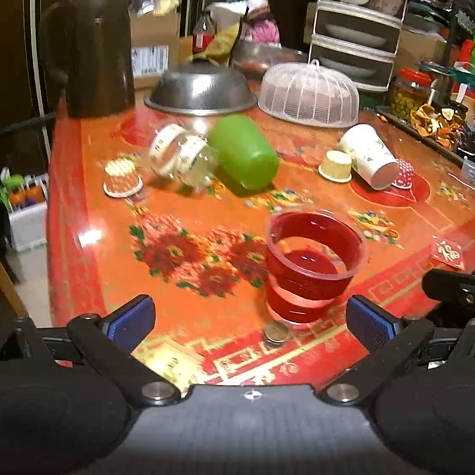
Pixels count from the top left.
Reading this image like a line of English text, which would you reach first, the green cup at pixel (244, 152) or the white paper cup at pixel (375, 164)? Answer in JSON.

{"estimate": "the green cup"}

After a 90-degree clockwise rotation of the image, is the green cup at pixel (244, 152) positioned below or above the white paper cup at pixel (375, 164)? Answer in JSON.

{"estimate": "above"}

